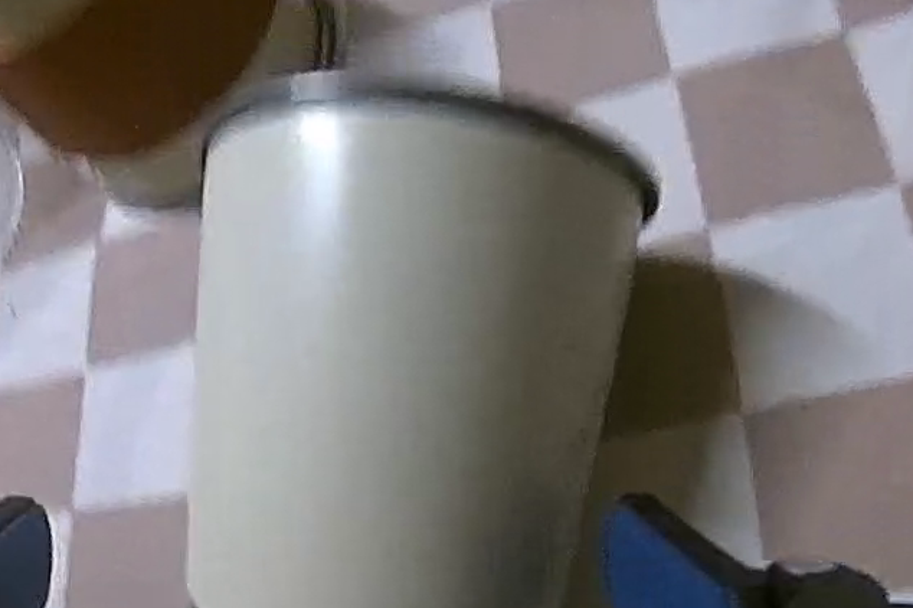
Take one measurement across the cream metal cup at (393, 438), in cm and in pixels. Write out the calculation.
True size ≈ 5.5 cm
Opposite edges: (194, 427), (596, 450)
Apparent size = √((596 − 194)² + (450 − 427)²) = 403 px
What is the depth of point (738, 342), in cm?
18.9
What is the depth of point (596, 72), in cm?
23.1
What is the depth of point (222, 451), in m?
0.139
